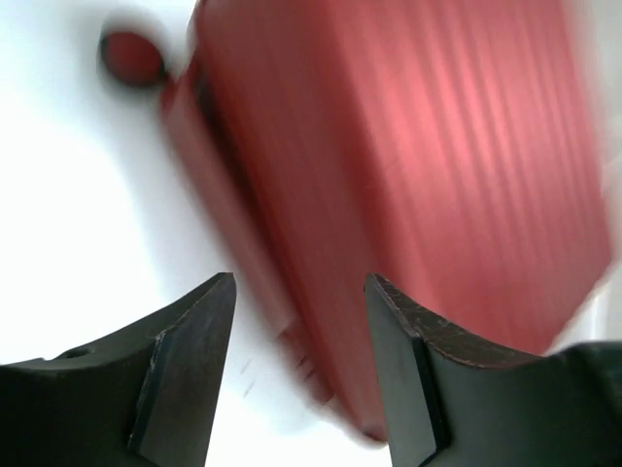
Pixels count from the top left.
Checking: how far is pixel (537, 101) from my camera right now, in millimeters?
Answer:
Approximately 336 mm.
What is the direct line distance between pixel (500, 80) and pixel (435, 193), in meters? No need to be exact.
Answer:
Estimated: 0.12 m.
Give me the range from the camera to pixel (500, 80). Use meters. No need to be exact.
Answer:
I'd say 0.30 m.
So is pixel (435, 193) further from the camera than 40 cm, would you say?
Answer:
No
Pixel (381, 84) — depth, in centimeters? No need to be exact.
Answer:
Around 24 cm.
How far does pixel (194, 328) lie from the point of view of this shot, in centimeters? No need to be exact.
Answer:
It's 10 cm away.
